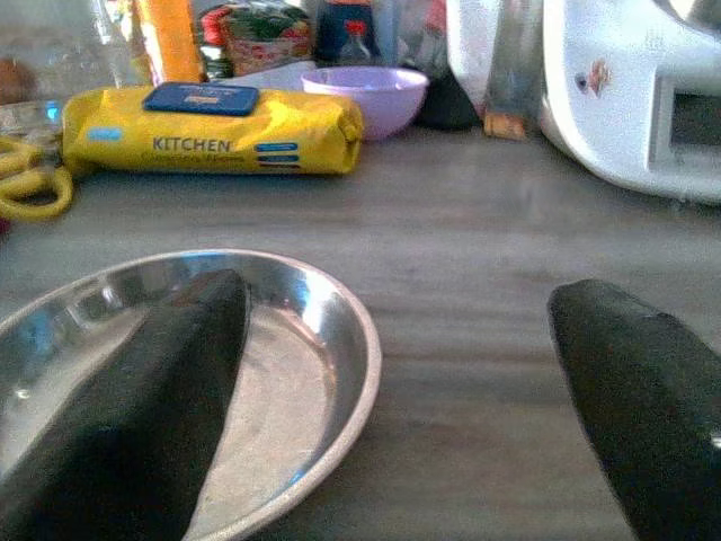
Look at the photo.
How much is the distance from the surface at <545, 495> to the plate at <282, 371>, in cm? About 12 cm.
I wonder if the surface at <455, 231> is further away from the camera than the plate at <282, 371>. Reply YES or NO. YES.
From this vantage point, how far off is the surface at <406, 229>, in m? About 0.34 m.
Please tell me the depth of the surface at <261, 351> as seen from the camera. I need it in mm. About 220 mm.
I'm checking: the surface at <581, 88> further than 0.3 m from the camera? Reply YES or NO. YES.
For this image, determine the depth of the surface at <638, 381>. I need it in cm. About 7 cm.
